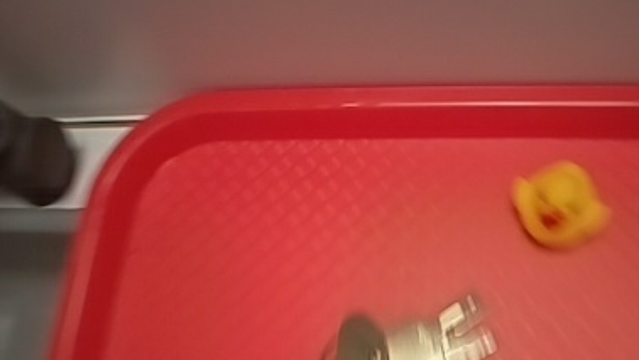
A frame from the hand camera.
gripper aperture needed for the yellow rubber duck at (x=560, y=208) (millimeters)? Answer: 31 mm
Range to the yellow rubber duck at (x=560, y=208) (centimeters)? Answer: 21.0 cm
